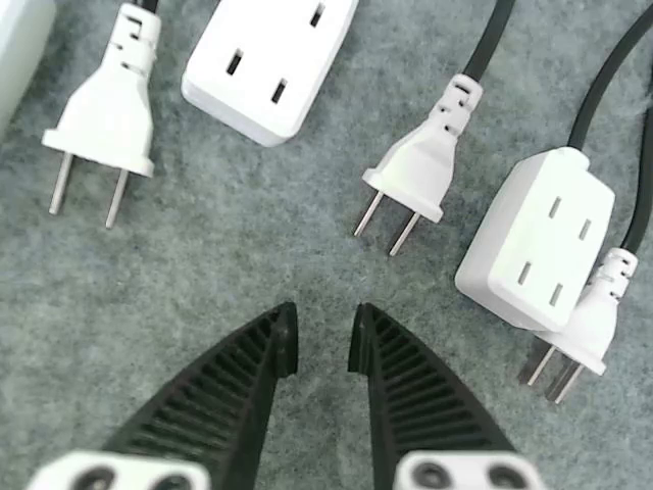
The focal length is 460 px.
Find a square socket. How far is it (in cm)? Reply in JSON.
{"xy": [536, 240], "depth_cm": 14.0}
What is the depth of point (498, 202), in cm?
15.4
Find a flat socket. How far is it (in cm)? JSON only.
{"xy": [271, 66], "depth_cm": 12.8}
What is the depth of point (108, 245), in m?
0.129
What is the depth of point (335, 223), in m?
0.145
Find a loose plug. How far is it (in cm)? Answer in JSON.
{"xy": [413, 174], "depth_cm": 13.6}
